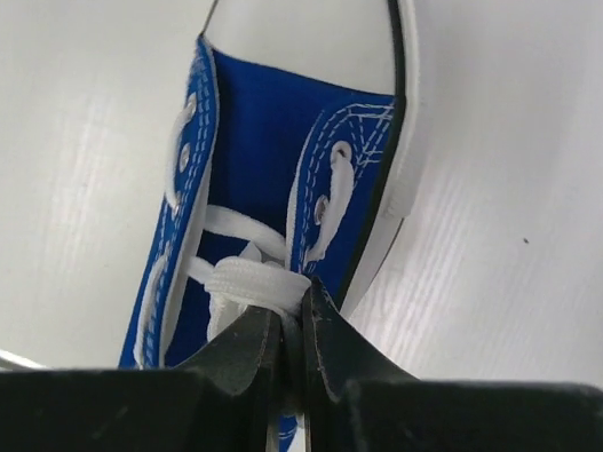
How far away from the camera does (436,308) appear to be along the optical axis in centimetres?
26.6

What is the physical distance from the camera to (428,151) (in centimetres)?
25.6

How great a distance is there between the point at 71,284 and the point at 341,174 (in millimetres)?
234

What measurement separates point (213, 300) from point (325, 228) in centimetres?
4.0

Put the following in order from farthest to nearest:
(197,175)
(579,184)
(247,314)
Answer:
1. (579,184)
2. (197,175)
3. (247,314)

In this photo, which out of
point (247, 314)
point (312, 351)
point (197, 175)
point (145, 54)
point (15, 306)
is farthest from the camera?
point (15, 306)

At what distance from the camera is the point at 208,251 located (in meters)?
0.141

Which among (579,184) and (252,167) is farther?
(579,184)

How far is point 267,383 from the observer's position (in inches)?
2.80

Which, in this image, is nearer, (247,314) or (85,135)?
(247,314)

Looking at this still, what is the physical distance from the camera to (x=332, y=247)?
143mm

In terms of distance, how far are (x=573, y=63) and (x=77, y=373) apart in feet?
0.927

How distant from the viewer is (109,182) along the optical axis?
0.932 feet

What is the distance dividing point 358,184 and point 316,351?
0.071 m

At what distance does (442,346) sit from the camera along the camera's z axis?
0.268 metres

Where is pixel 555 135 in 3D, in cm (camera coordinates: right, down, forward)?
(14.1, -5.0, 24.6)

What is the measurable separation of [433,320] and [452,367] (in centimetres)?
3.2

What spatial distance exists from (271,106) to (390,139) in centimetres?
3.9

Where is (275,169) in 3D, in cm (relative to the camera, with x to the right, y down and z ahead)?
(-0.8, -1.7, 14.0)

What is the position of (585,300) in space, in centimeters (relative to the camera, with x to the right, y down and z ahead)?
(16.3, 4.3, 25.4)

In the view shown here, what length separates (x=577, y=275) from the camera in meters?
0.253

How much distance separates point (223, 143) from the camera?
5.56 inches
